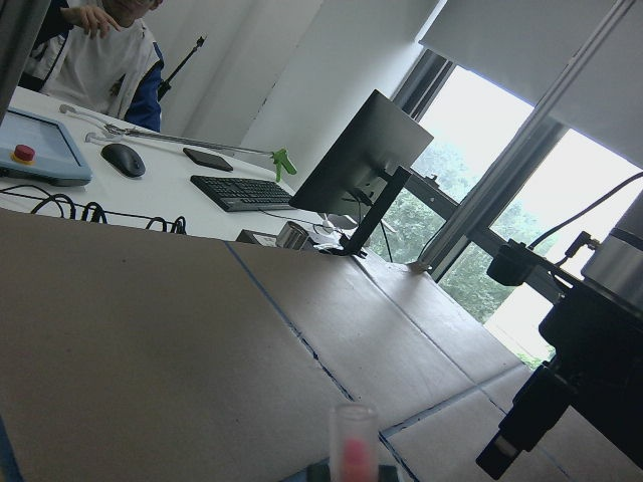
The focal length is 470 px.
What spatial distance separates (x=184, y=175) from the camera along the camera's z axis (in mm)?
1232

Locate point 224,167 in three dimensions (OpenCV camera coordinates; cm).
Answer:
(-30.3, -23.8, 145.2)

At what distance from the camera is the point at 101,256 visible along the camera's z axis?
0.561 meters

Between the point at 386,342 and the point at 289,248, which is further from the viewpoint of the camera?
the point at 289,248

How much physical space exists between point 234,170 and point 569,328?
128.7cm

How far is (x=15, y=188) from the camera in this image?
0.757 m

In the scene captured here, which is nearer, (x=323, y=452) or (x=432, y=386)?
(x=323, y=452)

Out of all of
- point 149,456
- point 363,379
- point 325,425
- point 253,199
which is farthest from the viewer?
point 253,199

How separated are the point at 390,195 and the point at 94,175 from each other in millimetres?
697

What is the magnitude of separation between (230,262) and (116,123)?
73.7 centimetres

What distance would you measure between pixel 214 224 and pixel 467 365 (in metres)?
0.640

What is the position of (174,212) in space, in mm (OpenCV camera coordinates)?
(-320, -68, 1014)

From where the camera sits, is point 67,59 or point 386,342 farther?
point 67,59

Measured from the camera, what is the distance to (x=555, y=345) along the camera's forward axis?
0.378m

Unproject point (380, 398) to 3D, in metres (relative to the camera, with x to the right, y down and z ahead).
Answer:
(0.083, 0.220, 0.664)

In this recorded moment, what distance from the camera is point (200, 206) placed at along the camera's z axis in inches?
44.36

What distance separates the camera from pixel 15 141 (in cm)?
81.6

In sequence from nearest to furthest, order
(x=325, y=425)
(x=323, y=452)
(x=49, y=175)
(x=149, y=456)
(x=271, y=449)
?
(x=149, y=456)
(x=271, y=449)
(x=323, y=452)
(x=325, y=425)
(x=49, y=175)

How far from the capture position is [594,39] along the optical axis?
1.189 metres

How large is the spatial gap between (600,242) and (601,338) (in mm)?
82

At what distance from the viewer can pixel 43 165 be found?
80.1 centimetres

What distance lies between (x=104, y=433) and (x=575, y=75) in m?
1.327

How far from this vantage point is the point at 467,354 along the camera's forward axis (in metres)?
1.040
